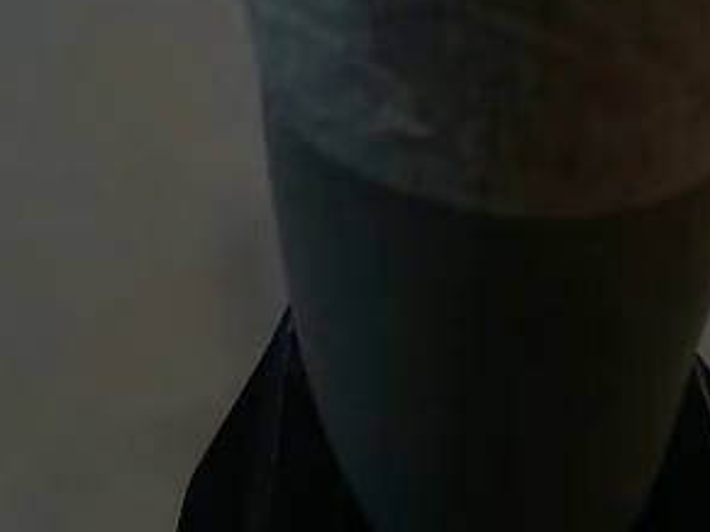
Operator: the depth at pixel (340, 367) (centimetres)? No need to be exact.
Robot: 6 cm
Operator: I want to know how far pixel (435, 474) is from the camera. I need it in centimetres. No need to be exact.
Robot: 6 cm
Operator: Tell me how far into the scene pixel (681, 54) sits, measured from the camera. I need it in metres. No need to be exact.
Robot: 0.05 m
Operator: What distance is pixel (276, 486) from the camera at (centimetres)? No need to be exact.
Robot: 7 cm
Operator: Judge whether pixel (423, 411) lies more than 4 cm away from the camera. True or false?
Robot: true
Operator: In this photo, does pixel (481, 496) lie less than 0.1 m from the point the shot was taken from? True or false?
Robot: true
